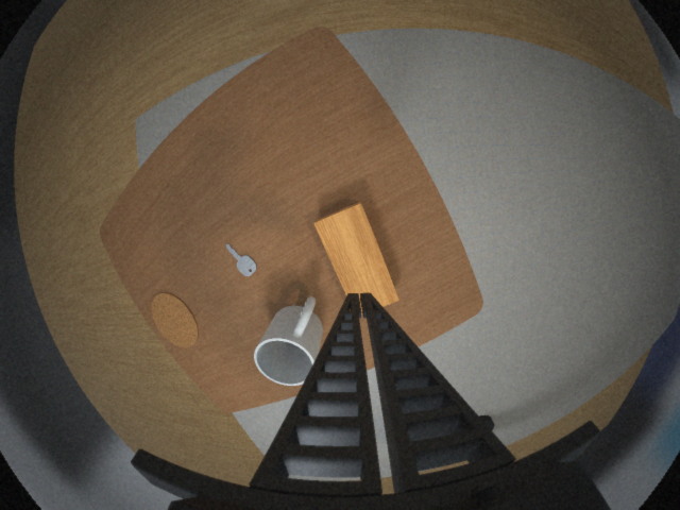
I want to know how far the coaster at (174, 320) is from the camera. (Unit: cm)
It's about 32.7 centimeters away.
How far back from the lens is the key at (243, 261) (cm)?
29.4 centimeters from the camera.
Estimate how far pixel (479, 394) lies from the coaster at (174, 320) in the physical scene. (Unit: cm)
~54.8 centimeters
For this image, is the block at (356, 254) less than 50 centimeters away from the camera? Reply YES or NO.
YES
